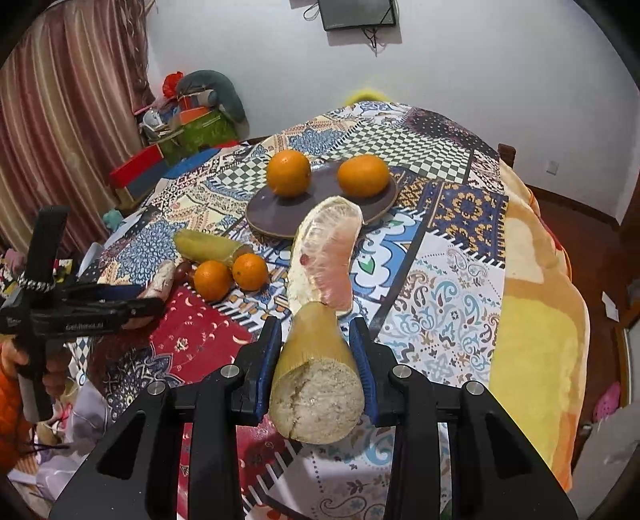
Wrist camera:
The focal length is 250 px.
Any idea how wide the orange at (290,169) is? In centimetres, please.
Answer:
I'd say 5.7 cm.
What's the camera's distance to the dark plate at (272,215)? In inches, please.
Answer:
Looks like 12.0 in.
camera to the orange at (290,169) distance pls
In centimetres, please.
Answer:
Close to 29.5 cm.
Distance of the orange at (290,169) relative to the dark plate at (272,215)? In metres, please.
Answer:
They're about 0.064 m apart.
